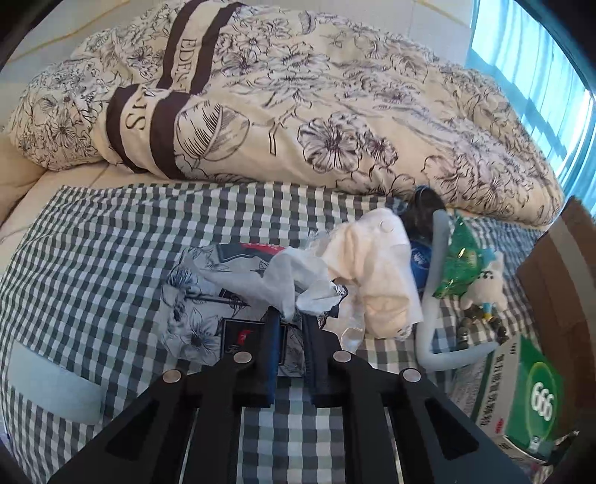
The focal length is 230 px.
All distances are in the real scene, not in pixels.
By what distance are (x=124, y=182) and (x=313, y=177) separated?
267 millimetres

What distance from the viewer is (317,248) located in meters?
0.157

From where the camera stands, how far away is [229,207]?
23.2cm

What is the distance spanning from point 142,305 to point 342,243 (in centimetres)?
16.8

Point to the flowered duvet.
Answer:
[298, 111]

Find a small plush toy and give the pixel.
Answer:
[488, 286]

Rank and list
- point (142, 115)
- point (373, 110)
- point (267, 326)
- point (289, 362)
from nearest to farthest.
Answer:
point (267, 326), point (289, 362), point (142, 115), point (373, 110)

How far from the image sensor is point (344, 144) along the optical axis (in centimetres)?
22.8

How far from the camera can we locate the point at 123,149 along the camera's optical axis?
0.747ft

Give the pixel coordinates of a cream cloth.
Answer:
(376, 271)

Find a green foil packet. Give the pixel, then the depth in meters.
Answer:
(462,256), 0.155 meters

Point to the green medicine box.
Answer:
[528, 401]

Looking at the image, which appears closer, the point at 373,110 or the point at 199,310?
the point at 199,310

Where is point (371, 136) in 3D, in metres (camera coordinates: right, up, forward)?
(0.097, 0.140, 0.232)

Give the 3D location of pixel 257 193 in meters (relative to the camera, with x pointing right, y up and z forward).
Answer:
(-0.034, 0.066, 0.239)

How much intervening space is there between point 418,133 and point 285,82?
232 millimetres

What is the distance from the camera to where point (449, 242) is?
165 mm

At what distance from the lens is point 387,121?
24.3cm

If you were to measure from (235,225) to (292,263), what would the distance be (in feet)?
0.391

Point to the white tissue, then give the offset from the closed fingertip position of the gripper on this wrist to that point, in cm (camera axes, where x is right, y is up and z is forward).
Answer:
[294,275], offset (0.3, 2.4, -1.0)

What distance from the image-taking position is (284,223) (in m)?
0.229

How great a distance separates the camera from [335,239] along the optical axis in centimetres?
15.4

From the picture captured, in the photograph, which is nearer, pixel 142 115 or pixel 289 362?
pixel 289 362
